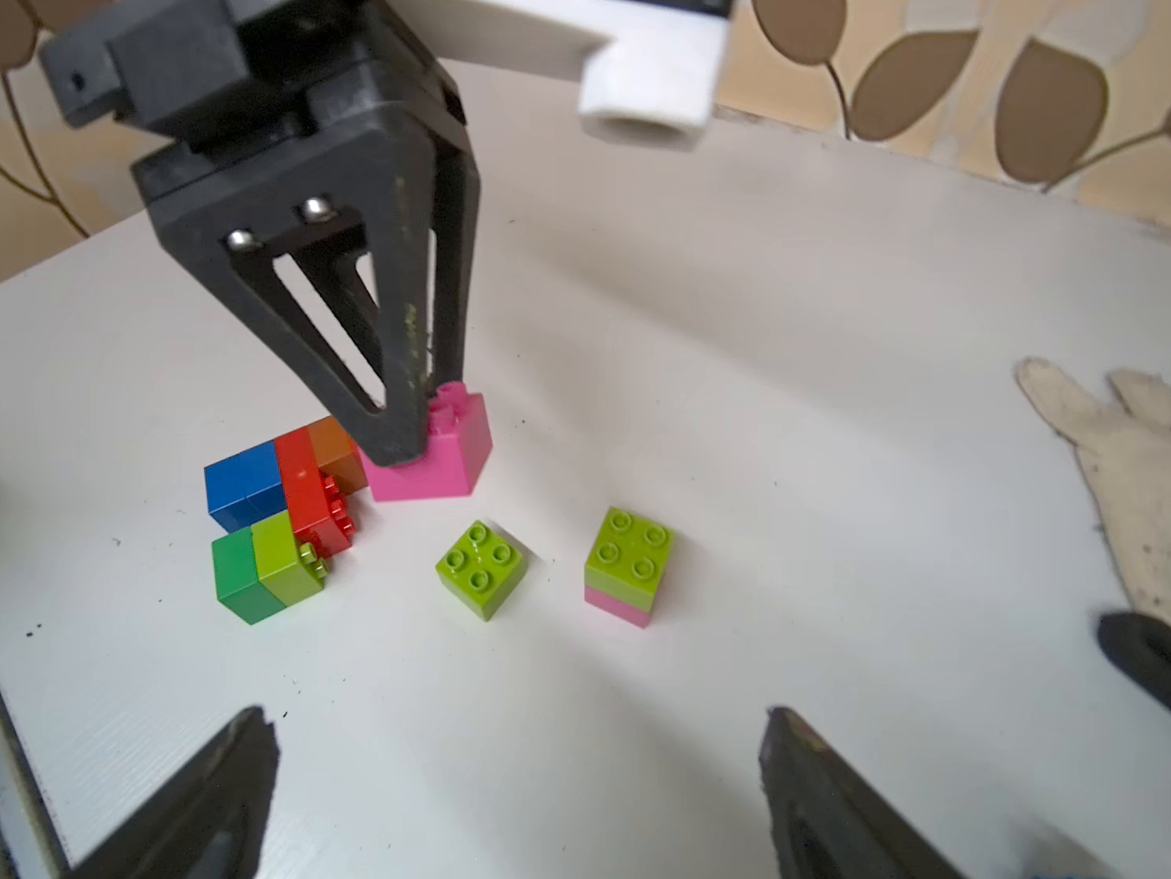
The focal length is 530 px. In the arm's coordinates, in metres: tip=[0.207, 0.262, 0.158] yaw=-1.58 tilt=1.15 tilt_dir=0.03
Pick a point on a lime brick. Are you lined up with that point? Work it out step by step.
Lime brick: pixel (480, 569)
Where the gripper would land if lowered straight down: (543, 836)
Gap right in the image: about -0.027 m
Gap up in the image: about 0.100 m
Image right, in the arm's axes = (cos(yaw), sin(yaw)) = (cos(-1.58), sin(-1.58)) = (-0.009, -1.000)
Image up, in the arm's axes = (-sin(yaw), cos(yaw)) = (1.000, -0.009)
Move = gap right * image right + gap up * image up = -0.027 * (-0.009, -1.000) + 0.100 * (1.000, -0.009) = (0.100, 0.026) m
Target = tip + move = (0.207, 0.262) + (0.100, 0.026) = (0.307, 0.288) m
Length of the move = sqrt(0.100^2 + 0.026^2) = 0.103 m
Lined up (within 0.02 m)? 0.103 >= 0.02, so no
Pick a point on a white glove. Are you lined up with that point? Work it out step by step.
White glove: pixel (1143, 460)
Where the gripper would land if lowered straight down: (543, 836)
Gap right in the image: about 0.304 m
Gap up in the image: about 0.145 m
Image right, in the arm's axes = (cos(yaw), sin(yaw)) = (cos(-1.58), sin(-1.58)) = (-0.009, -1.000)
Image up, in the arm's axes = (-sin(yaw), cos(yaw)) = (1.000, -0.009)
Move = gap right * image right + gap up * image up = 0.304 * (-0.009, -1.000) + 0.145 * (1.000, -0.009) = (0.142, -0.305) m
Target = tip + move = (0.207, 0.262) + (0.142, -0.305) = (0.349, -0.043) m
Length of the move = sqrt(0.142^2 + (-0.305)^2) = 0.336 m
Lined up (within 0.02 m)? 0.336 >= 0.02, so no
